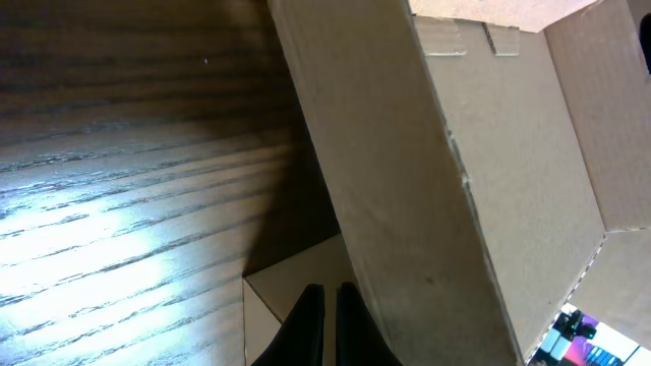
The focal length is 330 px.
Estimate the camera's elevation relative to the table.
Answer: around 9.9 cm
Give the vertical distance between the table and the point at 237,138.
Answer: around 0.0 cm
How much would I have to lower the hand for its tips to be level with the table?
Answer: around 5.3 cm
